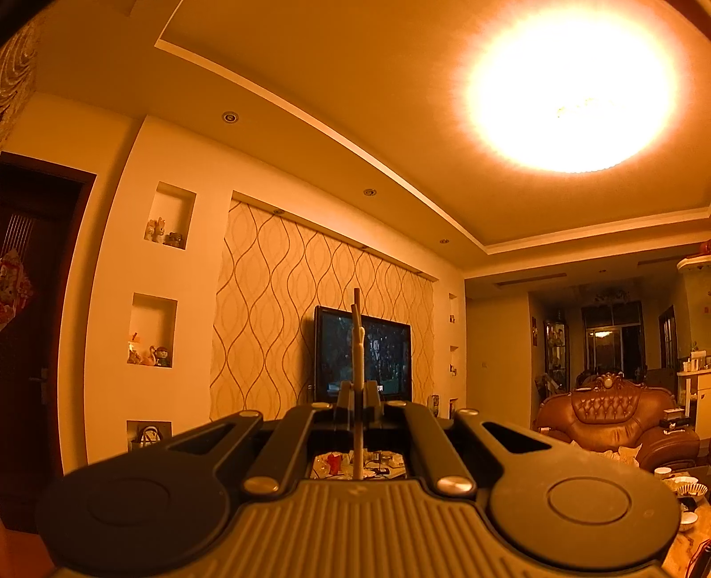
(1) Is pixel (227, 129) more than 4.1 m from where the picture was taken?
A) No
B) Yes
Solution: A
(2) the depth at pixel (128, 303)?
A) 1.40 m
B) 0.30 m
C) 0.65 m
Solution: A
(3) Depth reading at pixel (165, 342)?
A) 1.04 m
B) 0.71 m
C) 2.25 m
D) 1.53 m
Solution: D
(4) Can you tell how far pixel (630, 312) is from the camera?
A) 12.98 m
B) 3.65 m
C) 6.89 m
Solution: B
